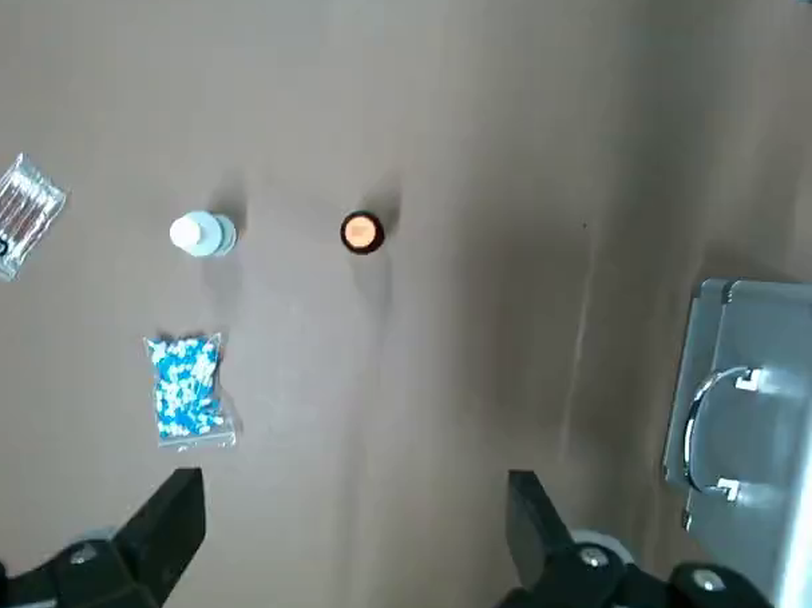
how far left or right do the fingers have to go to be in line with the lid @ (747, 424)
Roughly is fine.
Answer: Right by 30 cm.
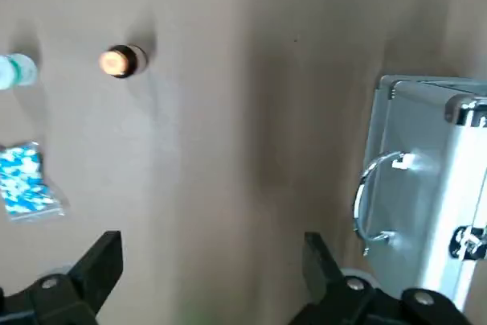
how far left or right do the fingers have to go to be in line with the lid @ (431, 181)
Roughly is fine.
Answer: Right by 20 cm.
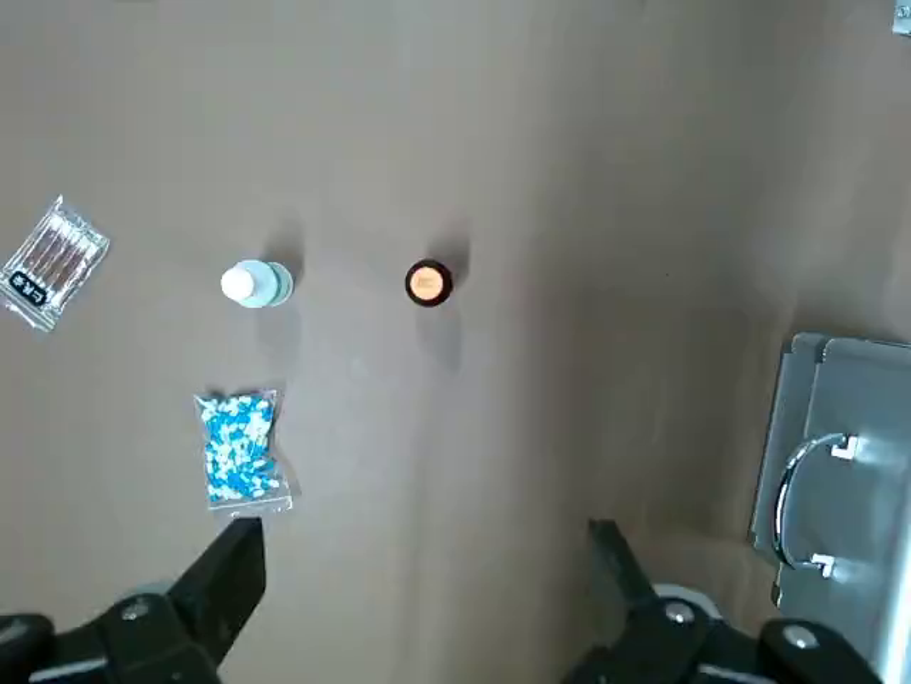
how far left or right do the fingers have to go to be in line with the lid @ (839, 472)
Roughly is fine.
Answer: Right by 30 cm.
